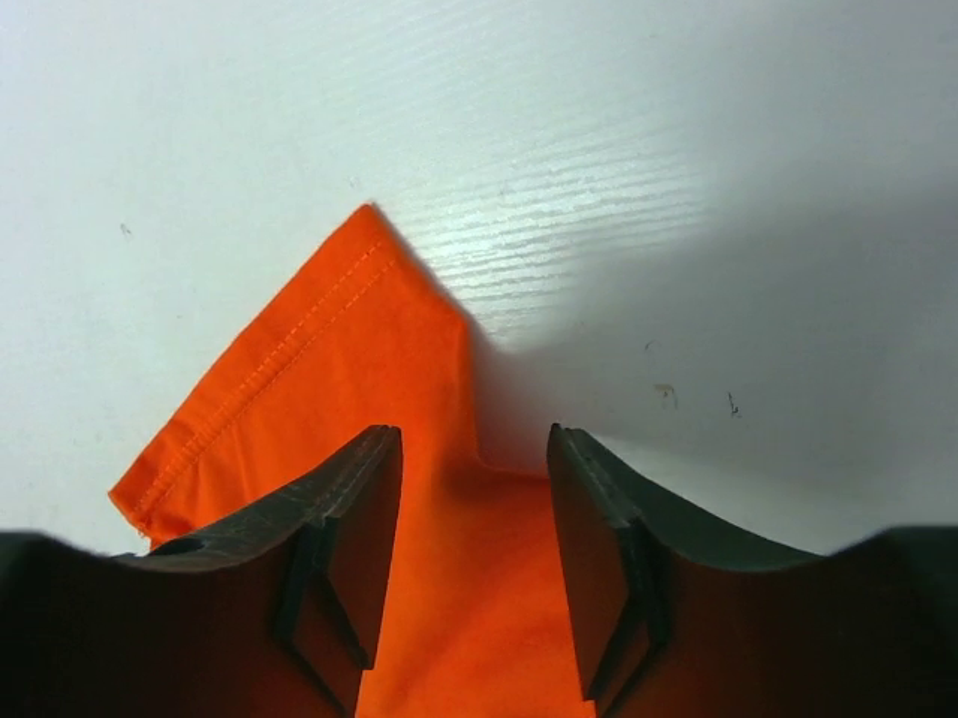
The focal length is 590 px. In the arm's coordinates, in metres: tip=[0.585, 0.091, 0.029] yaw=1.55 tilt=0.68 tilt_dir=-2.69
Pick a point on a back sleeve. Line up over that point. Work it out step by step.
Back sleeve: at (324, 368)
Where the gripper would land: (486, 408)
Gap right in the image ≈ -0.052 m
Gap up in the image ≈ 0.006 m
Image right, in the arm's axes = (cos(yaw), sin(yaw)) = (cos(1.55), sin(1.55)) = (0.021, 1.000)
Image up, in the arm's axes = (-sin(yaw), cos(yaw)) = (-1.000, 0.021)
Move = gap right × image right + gap up × image up = -0.052 × (0.021, 1.000) + 0.006 × (-1.000, 0.021) = (-0.007, -0.052) m
Goal = tip + move = (0.585, 0.091) + (-0.007, -0.052) = (0.578, 0.039) m
Length of the move = √((-0.007)² + (-0.052)²) = 0.052 m
Lined up before moving (within 0.02 m)? 0.052 ≥ 0.02, so no
